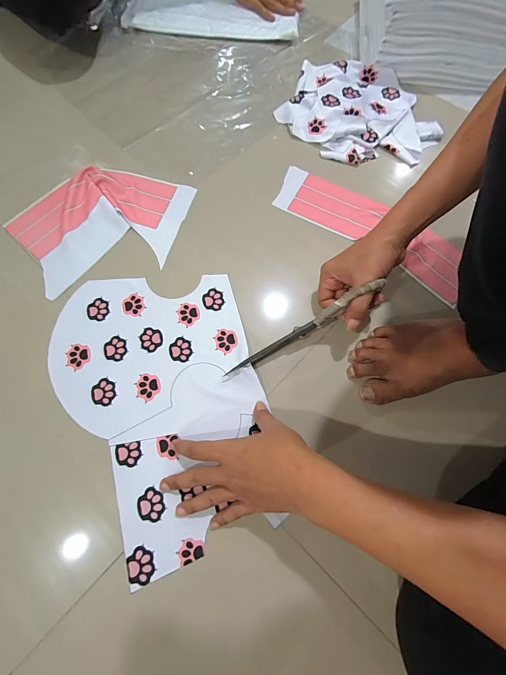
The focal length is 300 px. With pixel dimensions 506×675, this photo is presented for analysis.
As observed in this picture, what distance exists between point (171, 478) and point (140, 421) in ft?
0.280

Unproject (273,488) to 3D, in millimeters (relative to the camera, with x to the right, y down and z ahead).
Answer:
(19, 143, 289)

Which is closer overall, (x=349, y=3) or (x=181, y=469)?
(x=181, y=469)

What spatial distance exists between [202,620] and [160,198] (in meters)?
0.598

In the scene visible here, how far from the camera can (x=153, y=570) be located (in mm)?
347

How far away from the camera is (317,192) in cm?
54.4

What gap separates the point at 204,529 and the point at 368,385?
274 millimetres

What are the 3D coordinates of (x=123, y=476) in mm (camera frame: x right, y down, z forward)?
(-162, 173, 377)

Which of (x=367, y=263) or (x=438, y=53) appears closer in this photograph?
(x=367, y=263)

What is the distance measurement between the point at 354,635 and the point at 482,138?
0.563 metres

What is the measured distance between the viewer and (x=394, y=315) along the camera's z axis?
47.3 cm

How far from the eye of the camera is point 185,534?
1.187 ft

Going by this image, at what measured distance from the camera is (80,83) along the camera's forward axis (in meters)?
0.597

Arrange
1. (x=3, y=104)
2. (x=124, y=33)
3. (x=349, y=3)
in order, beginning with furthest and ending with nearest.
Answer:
(x=349, y=3) > (x=124, y=33) > (x=3, y=104)

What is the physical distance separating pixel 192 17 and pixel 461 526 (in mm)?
1008

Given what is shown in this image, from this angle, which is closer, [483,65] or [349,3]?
[483,65]

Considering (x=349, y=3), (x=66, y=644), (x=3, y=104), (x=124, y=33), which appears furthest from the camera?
(x=349, y=3)

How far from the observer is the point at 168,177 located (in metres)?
0.536

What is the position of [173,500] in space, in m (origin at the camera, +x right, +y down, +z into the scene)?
(-0.098, 0.199, 0.372)

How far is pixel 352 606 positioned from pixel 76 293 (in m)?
0.539

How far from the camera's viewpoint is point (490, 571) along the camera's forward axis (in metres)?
0.206

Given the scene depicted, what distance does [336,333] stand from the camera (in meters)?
0.458

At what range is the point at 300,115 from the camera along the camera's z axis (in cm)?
58.9
